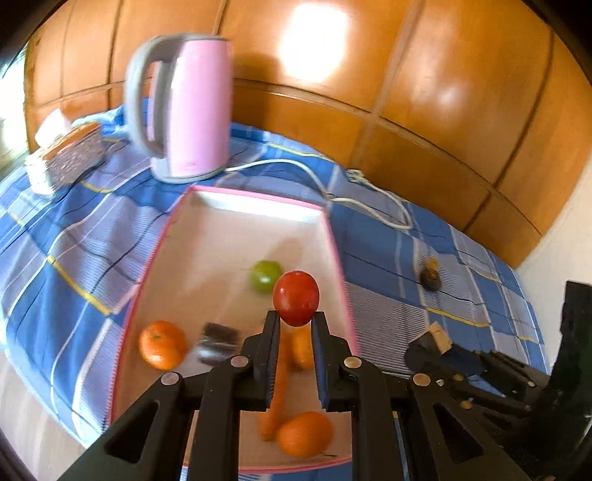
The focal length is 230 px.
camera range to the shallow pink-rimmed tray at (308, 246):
0.29 meters
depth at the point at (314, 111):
0.41 meters
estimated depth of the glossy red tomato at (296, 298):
0.12 meters
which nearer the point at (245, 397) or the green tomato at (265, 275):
the point at (245, 397)
